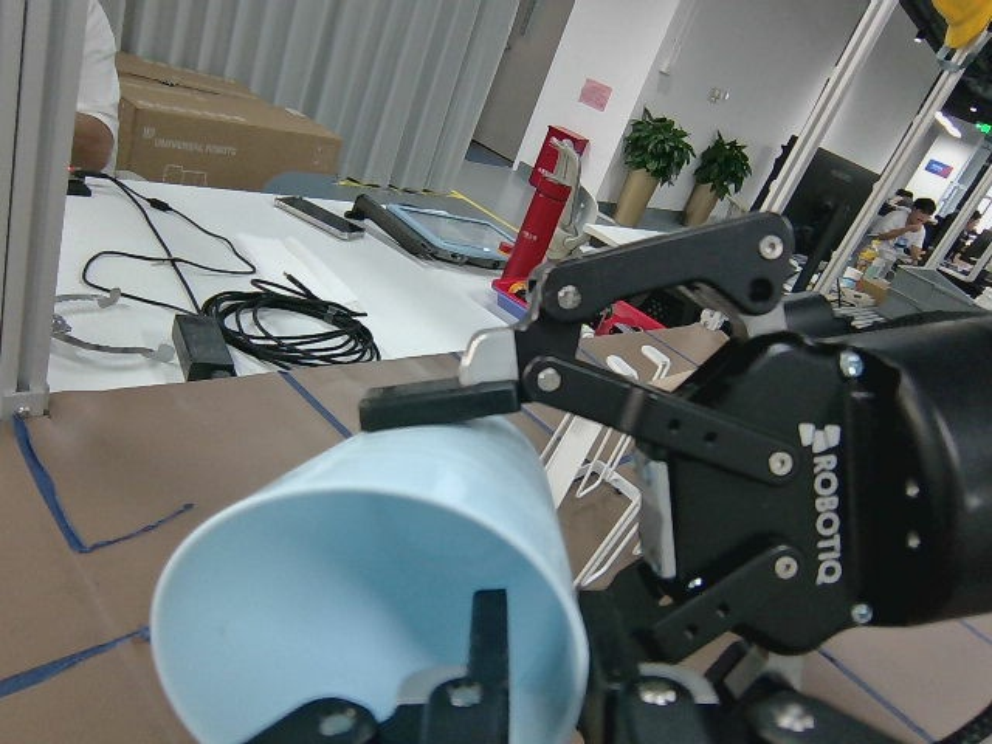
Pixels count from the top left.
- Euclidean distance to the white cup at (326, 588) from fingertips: 6.2 centimetres
